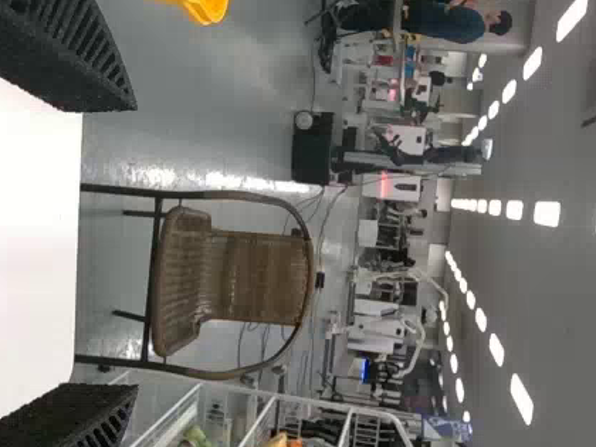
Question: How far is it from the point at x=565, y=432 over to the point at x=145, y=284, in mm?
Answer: 4553 millimeters.

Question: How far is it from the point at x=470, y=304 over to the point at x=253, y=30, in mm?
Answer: 7021 millimeters.

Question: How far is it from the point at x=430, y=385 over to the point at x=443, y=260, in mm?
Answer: 2306 millimeters.

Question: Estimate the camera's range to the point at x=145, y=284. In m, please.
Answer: 2.343 meters.

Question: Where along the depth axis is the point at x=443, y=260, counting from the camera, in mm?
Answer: 9069 millimeters.

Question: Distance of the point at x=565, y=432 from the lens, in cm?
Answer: 509.8 centimeters.

